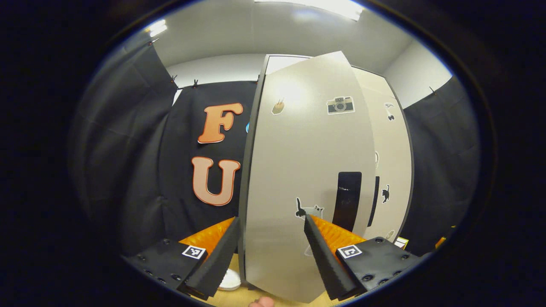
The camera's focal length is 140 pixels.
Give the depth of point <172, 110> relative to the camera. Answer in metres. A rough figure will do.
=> 0.81
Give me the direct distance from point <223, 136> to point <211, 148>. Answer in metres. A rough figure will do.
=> 0.12
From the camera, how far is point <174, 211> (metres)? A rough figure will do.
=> 0.70
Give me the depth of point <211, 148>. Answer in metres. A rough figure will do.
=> 0.83
